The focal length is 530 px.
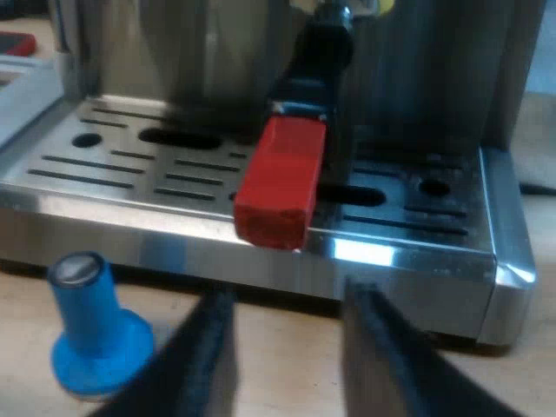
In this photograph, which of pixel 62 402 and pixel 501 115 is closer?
pixel 62 402

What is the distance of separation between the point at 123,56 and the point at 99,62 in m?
0.020

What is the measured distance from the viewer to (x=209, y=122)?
0.370 m

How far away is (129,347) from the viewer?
0.267 metres

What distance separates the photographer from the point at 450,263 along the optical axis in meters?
0.266

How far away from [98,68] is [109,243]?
15.0 cm

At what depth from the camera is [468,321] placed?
0.271 m

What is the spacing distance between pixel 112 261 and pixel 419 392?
0.831ft

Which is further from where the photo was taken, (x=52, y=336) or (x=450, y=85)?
(x=450, y=85)

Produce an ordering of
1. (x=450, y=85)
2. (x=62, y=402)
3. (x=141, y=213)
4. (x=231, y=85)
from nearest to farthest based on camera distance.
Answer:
(x=62, y=402) < (x=141, y=213) < (x=450, y=85) < (x=231, y=85)

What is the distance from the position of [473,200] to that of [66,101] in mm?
293

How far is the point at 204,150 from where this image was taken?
34.2 centimetres

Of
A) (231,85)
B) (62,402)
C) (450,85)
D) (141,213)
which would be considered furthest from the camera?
(231,85)

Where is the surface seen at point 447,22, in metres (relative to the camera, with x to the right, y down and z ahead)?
(0.096, -0.116, 0.317)

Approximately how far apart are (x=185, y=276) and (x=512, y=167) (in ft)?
0.696

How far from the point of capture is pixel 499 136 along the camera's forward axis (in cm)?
34.7

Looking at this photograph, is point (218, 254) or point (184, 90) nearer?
point (218, 254)

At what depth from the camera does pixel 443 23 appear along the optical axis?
0.318m

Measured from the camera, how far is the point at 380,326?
104 mm

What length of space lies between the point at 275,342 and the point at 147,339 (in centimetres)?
6.9

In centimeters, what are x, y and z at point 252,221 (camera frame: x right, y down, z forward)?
(-0.9, 0.1, 14.9)

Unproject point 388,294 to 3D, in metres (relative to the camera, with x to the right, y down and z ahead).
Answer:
(0.054, 0.040, 0.276)

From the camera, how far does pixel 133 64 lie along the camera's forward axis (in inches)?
14.77
